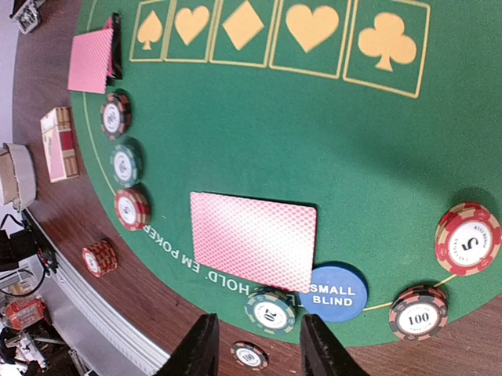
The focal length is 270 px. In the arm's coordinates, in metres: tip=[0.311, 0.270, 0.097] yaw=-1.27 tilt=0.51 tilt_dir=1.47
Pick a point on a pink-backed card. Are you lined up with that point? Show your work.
Pink-backed card: at (256, 240)
Going straight down, the gripper lands at: (318, 244)
Offset right in the image ≈ -0.043 m
Offset up in the image ≈ -0.004 m
Image right, in the arm's axes = (cos(yaw), sin(yaw)) = (cos(-1.27), sin(-1.27)) = (0.296, -0.955)
Image up, in the arm's axes = (-sin(yaw), cos(yaw)) = (0.955, 0.296)
Move = offset right · image right + offset up · image up = -0.043 · (0.296, -0.955) + (-0.004) · (0.955, 0.296) = (-0.017, 0.040) m
New position = tip + move = (0.311, 0.270) + (-0.017, 0.040) = (0.294, 0.310) m
Distance to move = √((-0.017)² + 0.040²) = 0.043 m
Lined up (within 0.02 m)? 0.043 ≥ 0.02, so no
